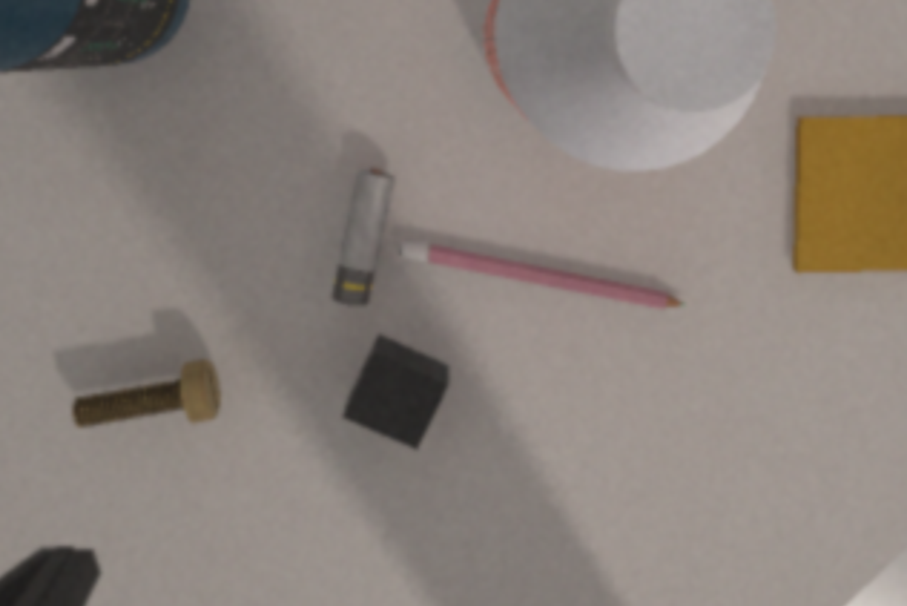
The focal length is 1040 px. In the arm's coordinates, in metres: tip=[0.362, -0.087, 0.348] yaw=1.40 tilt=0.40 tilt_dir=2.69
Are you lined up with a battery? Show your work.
Battery: at (363, 236)
Spot straight below the gripper: (493, 187)
Error right in the image ≈ -0.049 m
Error up in the image ≈ -0.015 m
Image right, in the arm's axes = (cos(yaw), sin(yaw)) = (cos(1.40), sin(1.40)) = (0.170, 0.985)
Image up, in the arm's axes = (-sin(yaw), cos(yaw)) = (-0.985, 0.170)
Move = error right · image right + error up · image up = -0.049 · (0.170, 0.985) + (-0.015) · (-0.985, 0.170) = (0.006, -0.051) m
New position = tip + move = (0.362, -0.087) + (0.006, -0.051) = (0.368, -0.138) m
Distance to move = √(0.006² + (-0.051)²) = 0.051 m
Lined up (within 0.02 m)? 0.051 ≥ 0.02, so no
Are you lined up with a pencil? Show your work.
Pencil: at (538, 274)
Spot straight below the gripper: (493, 187)
Error right in the image ≈ 0.016 m
Error up in the image ≈ -0.034 m
Image right, in the arm's axes = (cos(yaw), sin(yaw)) = (cos(1.40), sin(1.40)) = (0.170, 0.985)
Image up, in the arm's axes = (-sin(yaw), cos(yaw)) = (-0.985, 0.170)
Move = error right · image right + error up · image up = 0.016 · (0.170, 0.985) + (-0.034) · (-0.985, 0.170) = (0.036, 0.010) m
New position = tip + move = (0.362, -0.087) + (0.036, 0.010) = (0.398, -0.077) m
Distance to move = √(0.036² + 0.010²) = 0.037 m
Lined up (within 0.02 m)? 0.037 ≥ 0.02, so no
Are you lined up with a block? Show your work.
Block: at (397, 392)
Spot straight below the gripper: (493, 187)
Error right in the image ≈ -0.037 m
Error up in the image ≈ -0.071 m
Image right, in the arm's axes = (cos(yaw), sin(yaw)) = (cos(1.40), sin(1.40)) = (0.170, 0.985)
Image up, in the arm's axes = (-sin(yaw), cos(yaw)) = (-0.985, 0.170)
Move = error right · image right + error up · image up = -0.037 · (0.170, 0.985) + (-0.071) · (-0.985, 0.170) = (0.064, -0.049) m
New position = tip + move = (0.362, -0.087) + (0.064, -0.049) = (0.426, -0.136) m
Distance to move = √(0.064² + (-0.049)²) = 0.081 m
Lined up (within 0.02 m)? 0.081 ≥ 0.02, so no
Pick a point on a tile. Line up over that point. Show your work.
Tile: at (871, 193)
Spot straight below the gripper: (493, 187)
Error right in the image ≈ 0.149 m
Error up in the image ≈ -0.007 m
Image right, in the arm's axes = (cos(yaw), sin(yaw)) = (cos(1.40), sin(1.40)) = (0.170, 0.985)
Image up, in the arm's axes = (-sin(yaw), cos(yaw)) = (-0.985, 0.170)
Move = error right · image right + error up · image up = 0.149 · (0.170, 0.985) + (-0.007) · (-0.985, 0.170) = (0.032, 0.146) m
New position = tip + move = (0.362, -0.087) + (0.032, 0.146) = (0.394, 0.059) m
Distance to move = √(0.032² + 0.146²) = 0.149 m
Lined up before the move (within 0.02 m)? 0.149 ≥ 0.02, so no
